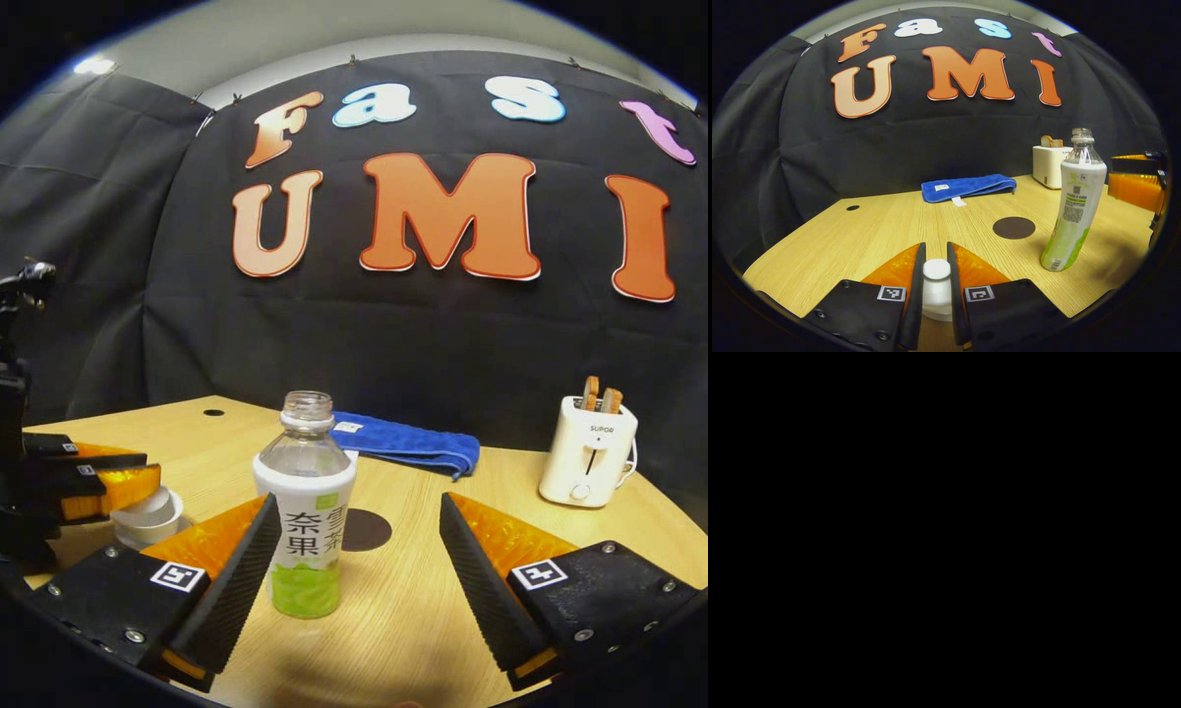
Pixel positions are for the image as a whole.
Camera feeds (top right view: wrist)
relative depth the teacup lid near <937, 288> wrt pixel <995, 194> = -44.9 cm.
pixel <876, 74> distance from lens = 46.3 cm.
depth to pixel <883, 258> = 24.7 cm.
